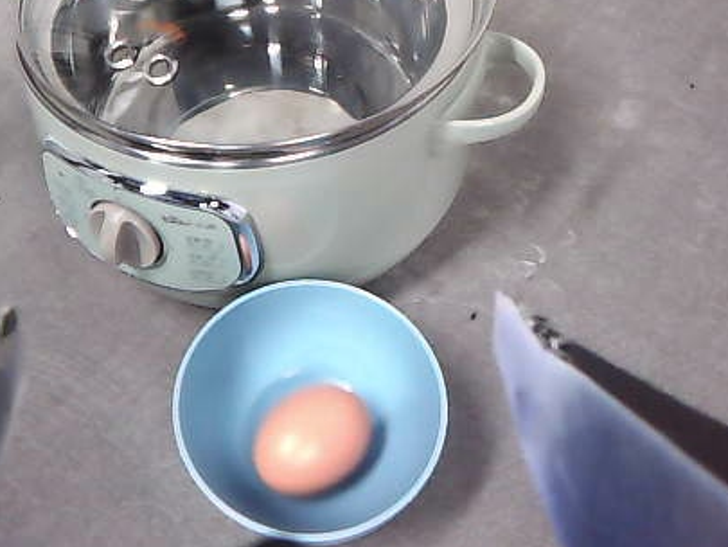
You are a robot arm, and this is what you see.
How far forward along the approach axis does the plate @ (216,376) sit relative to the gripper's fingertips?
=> around 0.209 metres
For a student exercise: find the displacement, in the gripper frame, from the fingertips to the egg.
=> 0.021 metres right, then 0.165 metres down, then 0.176 metres forward
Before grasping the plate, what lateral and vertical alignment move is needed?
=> 0.023 metres left, then 0.157 metres down
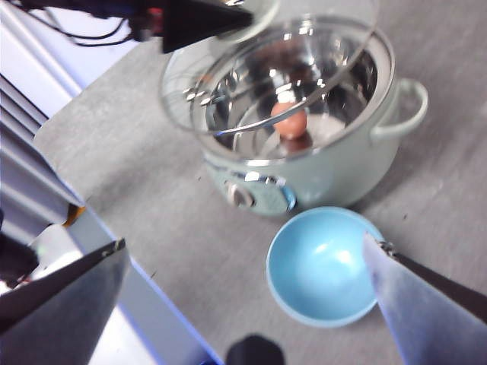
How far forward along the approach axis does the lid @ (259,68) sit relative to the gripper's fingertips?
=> around 0.372 metres
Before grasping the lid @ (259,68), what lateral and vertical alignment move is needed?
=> 0.014 metres right, then 0.047 metres up
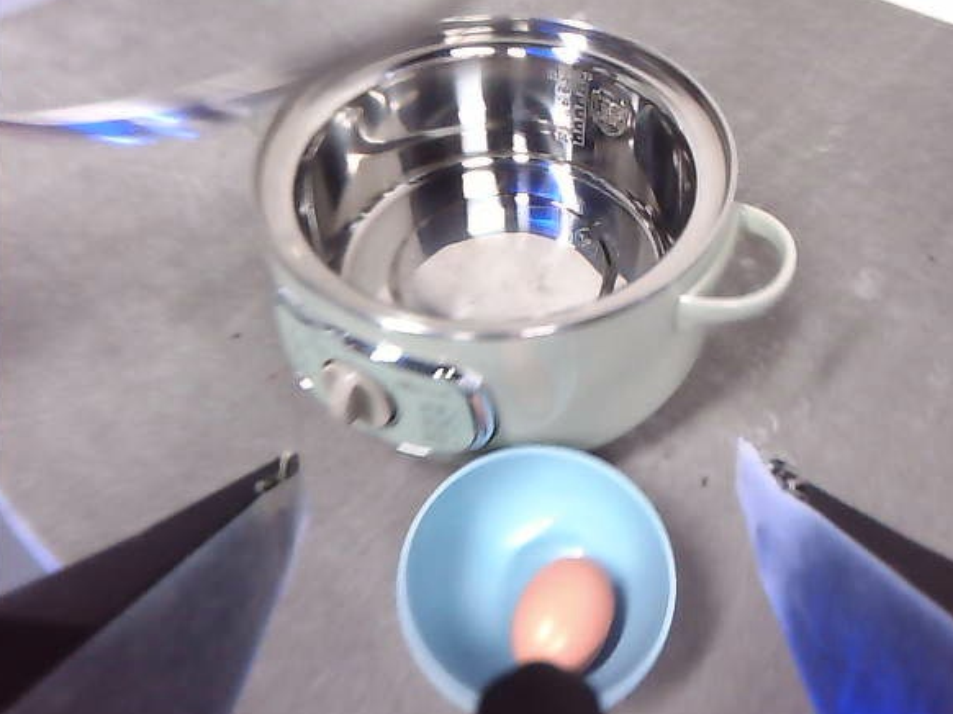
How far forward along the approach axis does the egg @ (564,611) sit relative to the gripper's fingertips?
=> around 0.143 metres
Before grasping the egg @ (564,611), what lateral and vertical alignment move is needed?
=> 0.017 metres right, then 0.161 metres down
